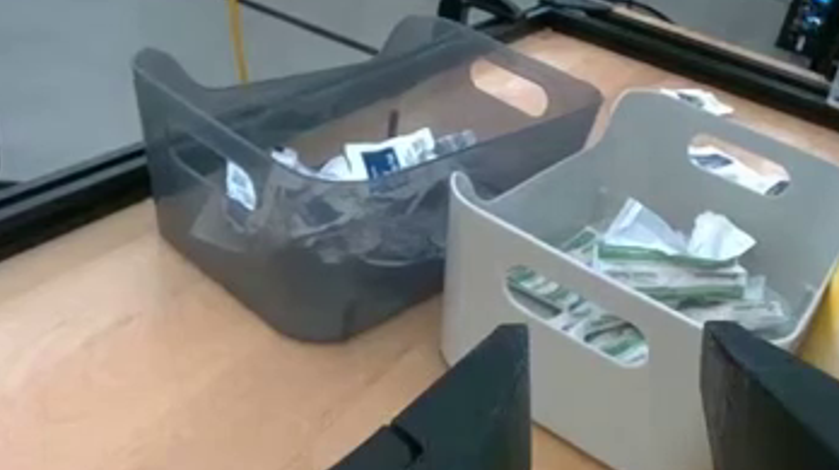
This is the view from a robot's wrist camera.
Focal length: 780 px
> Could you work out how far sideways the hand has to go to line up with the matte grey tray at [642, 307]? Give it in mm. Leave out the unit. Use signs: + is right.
+23
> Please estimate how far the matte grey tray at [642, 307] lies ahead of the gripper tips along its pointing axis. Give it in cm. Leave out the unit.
13.4
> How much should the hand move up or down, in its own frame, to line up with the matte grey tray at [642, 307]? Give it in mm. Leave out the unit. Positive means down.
+61
